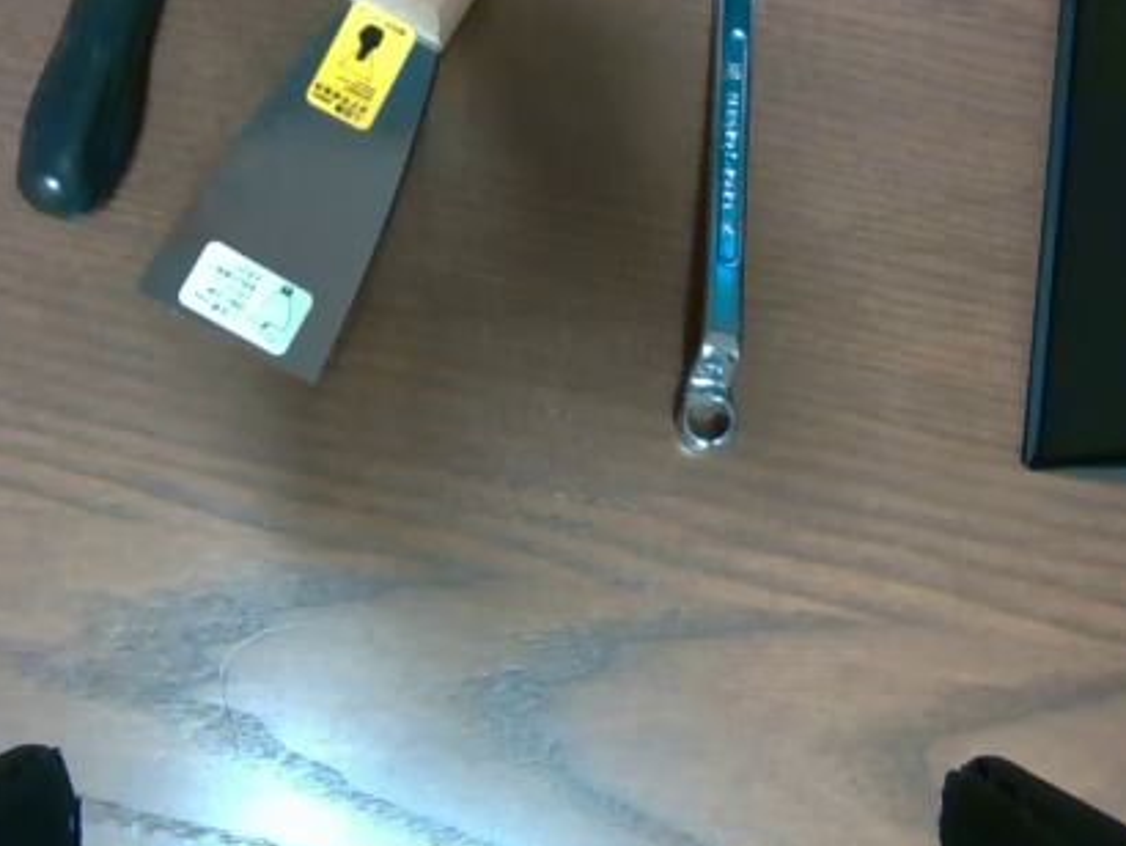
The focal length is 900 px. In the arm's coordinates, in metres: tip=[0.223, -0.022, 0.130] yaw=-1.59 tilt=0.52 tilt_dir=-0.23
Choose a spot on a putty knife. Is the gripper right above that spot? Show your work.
Putty knife: pixel (265, 262)
Spot straight below the gripper: (444, 640)
Error right in the image ≈ -0.048 m
Error up in the image ≈ 0.097 m
Image right, in the arm's axes = (cos(yaw), sin(yaw)) = (cos(-1.59), sin(-1.59)) = (-0.019, -1.000)
Image up, in the arm's axes = (-sin(yaw), cos(yaw)) = (1.000, -0.019)
Move = error right · image right + error up · image up = -0.048 · (-0.019, -1.000) + 0.097 · (1.000, -0.019) = (0.098, 0.046) m
Goal = tip + move = (0.223, -0.022) + (0.098, 0.046) = (0.321, 0.024) m
Length of the move = √(0.098² + 0.046²) = 0.108 m
Lined up (within 0.02 m)? 0.108 ≥ 0.02, so no
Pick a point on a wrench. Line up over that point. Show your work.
Wrench: pixel (709, 413)
Spot straight below the gripper: (444, 640)
Error right in the image ≈ 0.070 m
Error up in the image ≈ 0.061 m
Image right, in the arm's axes = (cos(yaw), sin(yaw)) = (cos(-1.59), sin(-1.59)) = (-0.019, -1.000)
Image up, in the arm's axes = (-sin(yaw), cos(yaw)) = (1.000, -0.019)
Move = error right · image right + error up · image up = 0.070 · (-0.019, -1.000) + 0.061 · (1.000, -0.019) = (0.060, -0.071) m
Goal = tip + move = (0.223, -0.022) + (0.060, -0.071) = (0.283, -0.093) m
Length of the move = √(0.060² + (-0.071)²) = 0.093 m
Lined up already (within 0.02 m)? 0.093 ≥ 0.02, so no
